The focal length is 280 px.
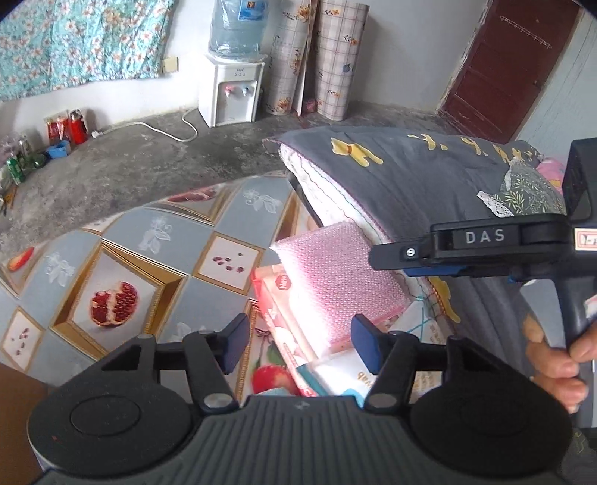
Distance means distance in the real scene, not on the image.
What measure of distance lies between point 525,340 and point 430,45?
2.28 meters

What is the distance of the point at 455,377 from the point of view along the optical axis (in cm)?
6.5

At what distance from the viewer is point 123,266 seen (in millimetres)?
260

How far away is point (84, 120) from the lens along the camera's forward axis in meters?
1.05

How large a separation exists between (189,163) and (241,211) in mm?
915

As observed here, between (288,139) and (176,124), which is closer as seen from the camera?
(288,139)

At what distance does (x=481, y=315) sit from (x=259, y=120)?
4.760 feet

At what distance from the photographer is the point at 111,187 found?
936 mm

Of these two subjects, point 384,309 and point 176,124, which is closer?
point 384,309

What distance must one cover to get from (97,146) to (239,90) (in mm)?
799

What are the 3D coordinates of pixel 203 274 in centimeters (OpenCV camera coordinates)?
(-10.4, 2.0, 28.1)

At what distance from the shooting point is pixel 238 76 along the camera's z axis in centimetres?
107.8

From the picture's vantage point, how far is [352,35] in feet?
3.66

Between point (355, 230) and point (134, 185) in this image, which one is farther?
point (134, 185)

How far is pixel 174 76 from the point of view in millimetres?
1192

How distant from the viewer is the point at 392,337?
0.10 meters

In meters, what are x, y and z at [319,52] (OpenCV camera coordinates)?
(0.095, -1.108, 1.231)
